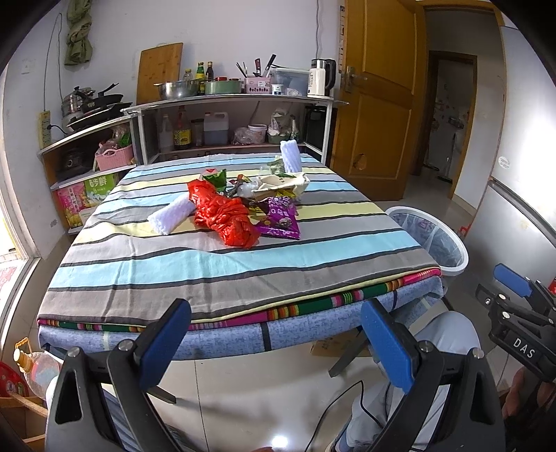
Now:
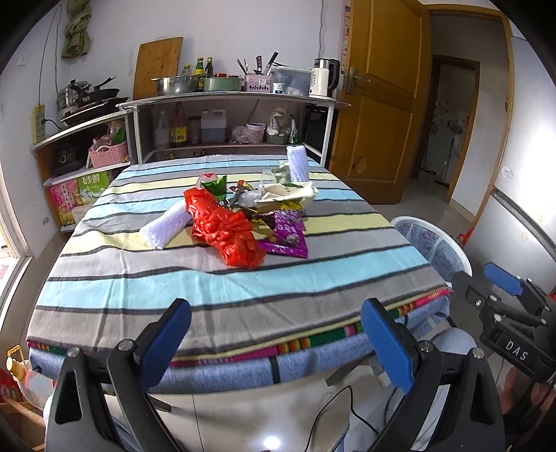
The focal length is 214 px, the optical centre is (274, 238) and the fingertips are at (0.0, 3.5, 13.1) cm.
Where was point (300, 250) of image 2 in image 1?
[292, 232]
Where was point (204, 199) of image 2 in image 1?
[205, 188]
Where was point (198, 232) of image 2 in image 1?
[200, 218]
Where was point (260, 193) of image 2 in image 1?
[257, 184]
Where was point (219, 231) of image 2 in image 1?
[218, 214]
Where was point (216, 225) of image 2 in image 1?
[215, 209]
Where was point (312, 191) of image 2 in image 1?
[304, 179]
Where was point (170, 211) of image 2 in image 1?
[174, 202]
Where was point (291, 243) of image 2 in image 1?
[284, 226]
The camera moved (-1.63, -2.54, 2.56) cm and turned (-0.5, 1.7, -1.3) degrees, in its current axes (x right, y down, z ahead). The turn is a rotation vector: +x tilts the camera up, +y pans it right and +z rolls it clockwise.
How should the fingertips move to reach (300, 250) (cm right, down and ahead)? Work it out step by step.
Same point in image 1: (292, 232)
Lens distortion: small
With the camera's turn undone = (292, 232) rotated by (0.5, -1.7, 1.3) degrees = (286, 230)
Disparity in y = 230 − 250 = -20 px
Pixels from centre = 230 − 238 = -8 px
Depth = (focal length × move down − pixels from centre × move ahead) ÷ disparity = (214 × (-2.54) − (-8) × 2.56) ÷ (-20) = (-543.56 − (-20.48)) ÷ (-20) = -523.08 ÷ (-20) = 26.2 cm
Right of the camera = (x − centre x) × depth ÷ focal length = (300 − 274) × 26.2 ÷ 214 = 3.2 cm
Down from the camera = (y − centre y) × depth ÷ focal length = (250 − 238) × 26.2 ÷ 214 = 1.5 cm
From the fingertips = (right, down, depth) − fingertips = (3.2, 1.5, 26.2) − (0.0, 3.5, 13.1) = (3.2, -2.0, 13.1) cm
If I closed now, would that point be between the fingertips? no
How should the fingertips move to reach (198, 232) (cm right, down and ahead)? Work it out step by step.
Same point in image 1: (200, 218)
Lens distortion: small
With the camera's turn undone = (200, 218) rotated by (0.5, -1.7, 1.3) degrees = (193, 214)
Disparity in y = 214 − 232 = -18 px
Pixels from centre = 214 − 238 = -24 px
Depth = (focal length × move down − pixels from centre × move ahead) ÷ disparity = (214 × (-2.54) − (-24) × 2.56) ÷ (-18) = (-543.56 − (-61.44)) ÷ (-18) = -482.12 ÷ (-18) = 26.8 cm
Right of the camera ≈ -10.0 cm
Down from the camera ≈ -0.8 cm
From the fingertips = (right, down, depth) − fingertips = (-10.0, -0.8, 26.8) − (0.0, 3.5, 13.1) = (-10.0, -4.3, 13.7) cm
If I closed now, would that point be between the fingertips? no
